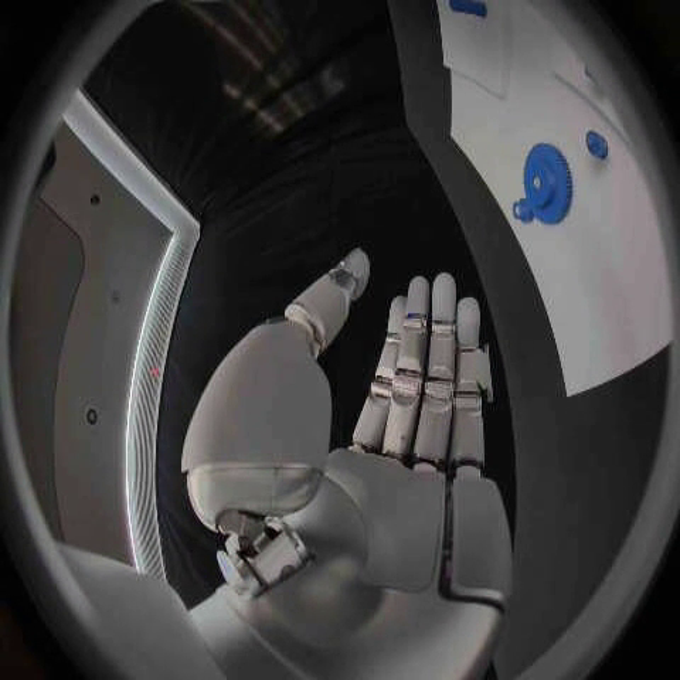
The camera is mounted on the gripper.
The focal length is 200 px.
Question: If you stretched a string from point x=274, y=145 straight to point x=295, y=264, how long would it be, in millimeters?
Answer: Approx. 857 mm

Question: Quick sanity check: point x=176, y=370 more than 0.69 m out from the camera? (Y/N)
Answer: Y

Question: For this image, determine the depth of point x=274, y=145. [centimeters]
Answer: Approx. 101.4 cm

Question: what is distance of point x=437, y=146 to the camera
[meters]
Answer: Approx. 0.354 m

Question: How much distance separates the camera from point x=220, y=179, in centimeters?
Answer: Approx. 108.7 cm

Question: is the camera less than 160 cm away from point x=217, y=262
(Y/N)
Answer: Y

